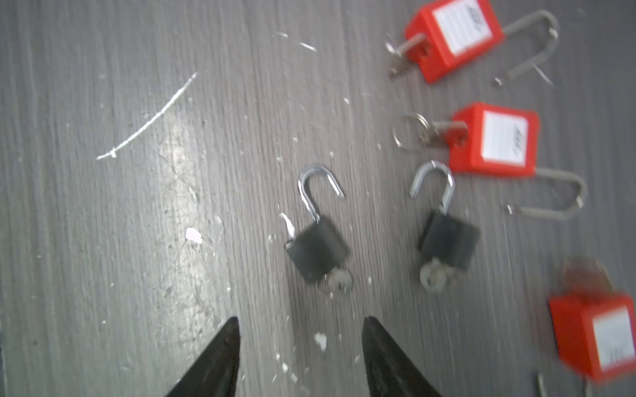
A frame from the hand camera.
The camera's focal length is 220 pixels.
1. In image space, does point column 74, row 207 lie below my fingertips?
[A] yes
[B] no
B
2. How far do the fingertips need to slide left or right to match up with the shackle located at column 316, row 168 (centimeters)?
Right: 1.1 centimeters.
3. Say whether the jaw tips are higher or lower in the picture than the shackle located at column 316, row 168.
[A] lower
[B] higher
A
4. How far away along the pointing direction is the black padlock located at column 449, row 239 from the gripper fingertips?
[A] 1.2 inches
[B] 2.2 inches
B
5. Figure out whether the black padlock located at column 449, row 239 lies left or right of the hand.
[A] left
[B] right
B
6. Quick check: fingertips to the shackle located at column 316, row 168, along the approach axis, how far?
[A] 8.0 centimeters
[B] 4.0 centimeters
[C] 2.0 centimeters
A
